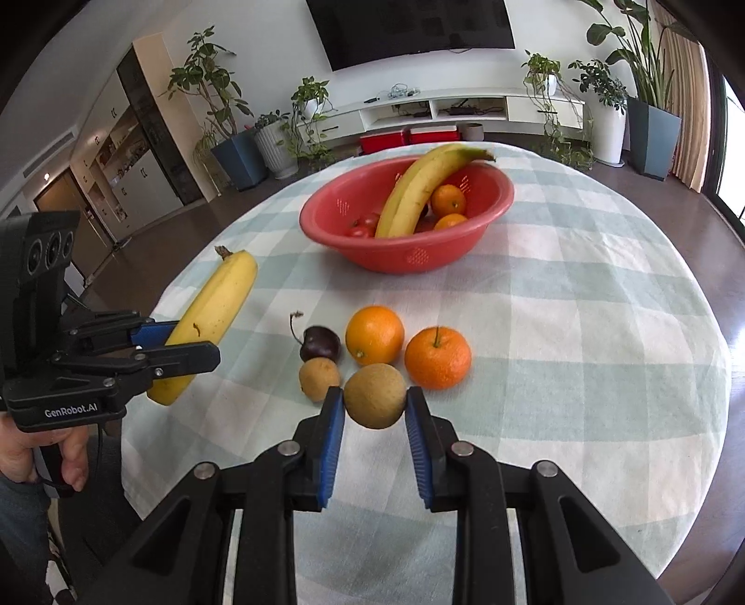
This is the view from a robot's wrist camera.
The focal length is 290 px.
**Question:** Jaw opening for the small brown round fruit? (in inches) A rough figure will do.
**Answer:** about 1 in

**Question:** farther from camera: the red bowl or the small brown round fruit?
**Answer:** the red bowl

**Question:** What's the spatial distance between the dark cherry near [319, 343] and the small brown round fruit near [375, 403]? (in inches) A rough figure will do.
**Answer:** about 4 in

